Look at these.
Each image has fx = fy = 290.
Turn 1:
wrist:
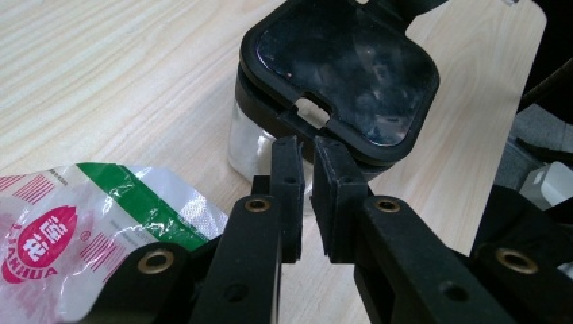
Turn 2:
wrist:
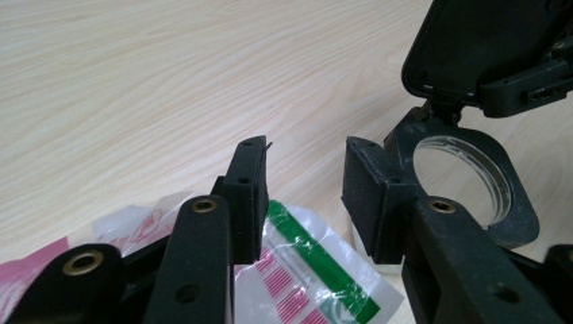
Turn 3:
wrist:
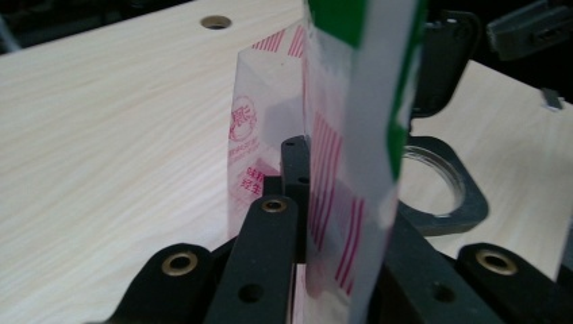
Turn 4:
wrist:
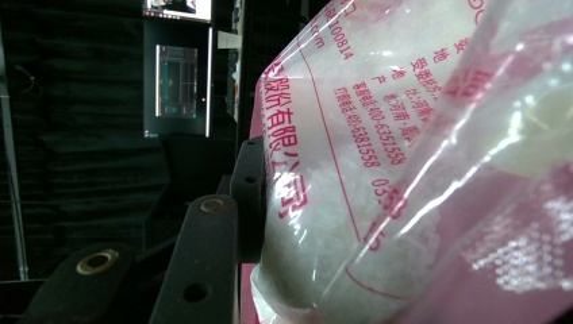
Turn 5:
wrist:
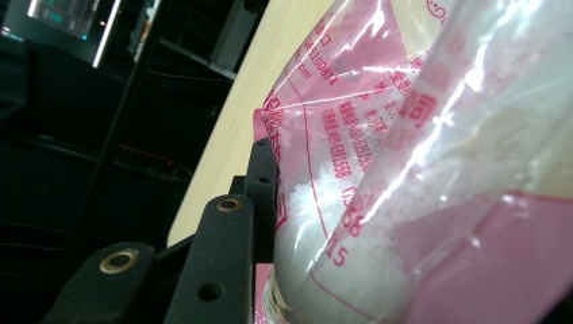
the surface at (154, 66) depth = 148.5 centimetres
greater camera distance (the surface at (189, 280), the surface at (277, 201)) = The surface at (277, 201)
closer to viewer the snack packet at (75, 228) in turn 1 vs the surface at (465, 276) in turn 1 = The surface at (465, 276) in turn 1
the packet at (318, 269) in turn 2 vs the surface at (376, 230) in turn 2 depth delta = 6.5 centimetres
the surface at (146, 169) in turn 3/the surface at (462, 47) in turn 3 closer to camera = The surface at (462, 47) in turn 3
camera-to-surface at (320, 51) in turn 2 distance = 33.9 centimetres
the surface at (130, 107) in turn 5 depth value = 105.0 centimetres
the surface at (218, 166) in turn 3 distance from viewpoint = 28.7 centimetres
